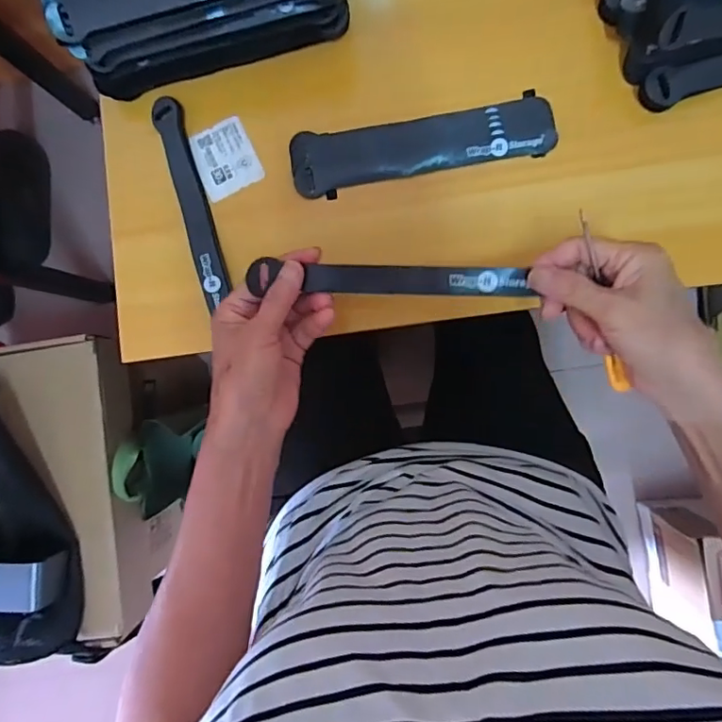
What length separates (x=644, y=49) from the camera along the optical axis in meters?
0.374

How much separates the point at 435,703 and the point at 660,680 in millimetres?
80

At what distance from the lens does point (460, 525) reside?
0.334 metres

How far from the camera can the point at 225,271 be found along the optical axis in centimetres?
40.3

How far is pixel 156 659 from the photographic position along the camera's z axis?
1.062 ft

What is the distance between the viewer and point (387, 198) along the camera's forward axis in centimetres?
40.4

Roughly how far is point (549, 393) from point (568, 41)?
334mm

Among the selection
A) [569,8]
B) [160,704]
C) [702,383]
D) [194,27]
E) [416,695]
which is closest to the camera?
[416,695]

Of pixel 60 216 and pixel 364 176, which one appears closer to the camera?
pixel 364 176

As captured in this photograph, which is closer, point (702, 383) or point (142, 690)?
point (702, 383)

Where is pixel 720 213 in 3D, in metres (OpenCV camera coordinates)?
(0.274, -0.115, 0.407)

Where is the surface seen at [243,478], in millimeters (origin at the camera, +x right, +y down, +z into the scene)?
(-74, 72, 330)

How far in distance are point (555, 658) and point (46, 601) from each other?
517mm

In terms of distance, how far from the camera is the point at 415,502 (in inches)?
14.63

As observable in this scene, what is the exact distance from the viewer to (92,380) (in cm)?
56.3

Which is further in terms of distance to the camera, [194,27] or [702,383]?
[194,27]

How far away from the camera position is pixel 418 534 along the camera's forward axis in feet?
1.092

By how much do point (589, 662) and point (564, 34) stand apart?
1.498 ft

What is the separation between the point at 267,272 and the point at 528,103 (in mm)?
240

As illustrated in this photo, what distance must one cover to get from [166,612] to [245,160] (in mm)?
327

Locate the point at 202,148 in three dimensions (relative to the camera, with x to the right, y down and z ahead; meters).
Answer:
(-0.131, -0.175, 0.415)

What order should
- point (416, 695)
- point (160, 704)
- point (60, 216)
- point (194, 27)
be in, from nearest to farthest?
point (416, 695)
point (160, 704)
point (194, 27)
point (60, 216)

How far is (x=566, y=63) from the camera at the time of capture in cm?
42.4
